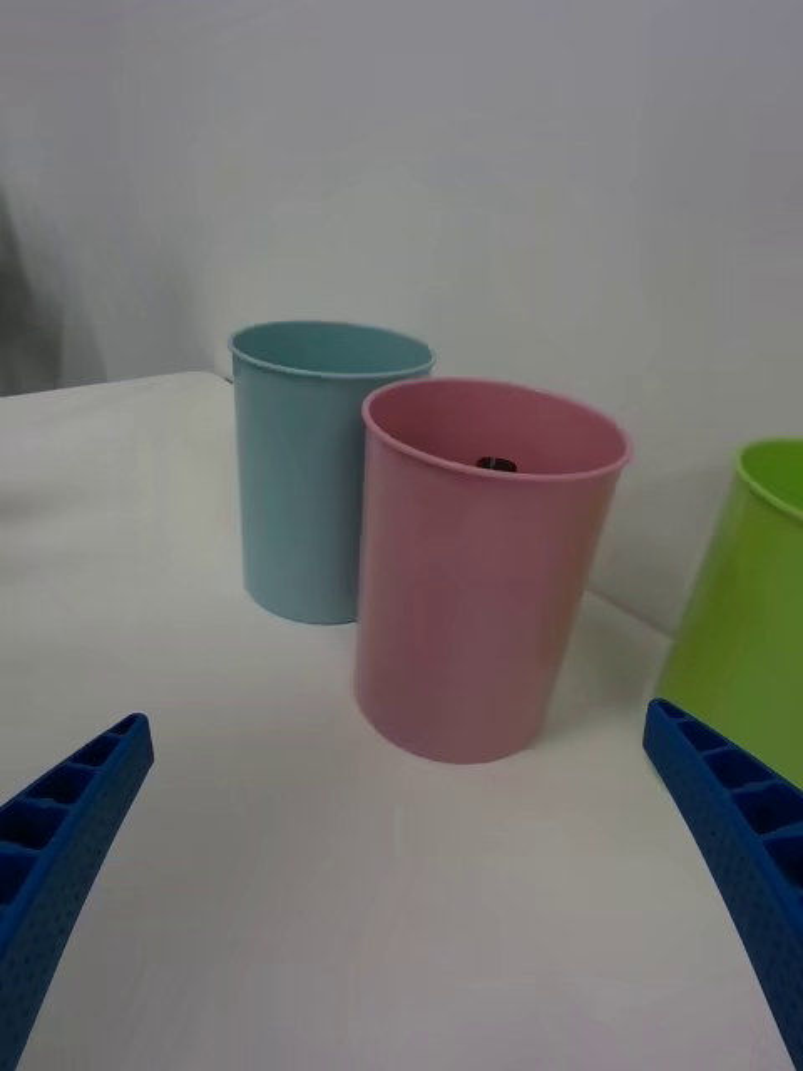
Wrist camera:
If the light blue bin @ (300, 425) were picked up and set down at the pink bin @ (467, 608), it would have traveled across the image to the right.
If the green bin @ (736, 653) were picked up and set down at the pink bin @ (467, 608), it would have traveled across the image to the left.
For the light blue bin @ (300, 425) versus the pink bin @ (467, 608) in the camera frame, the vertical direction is up.
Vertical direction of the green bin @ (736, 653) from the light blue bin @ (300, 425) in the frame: down
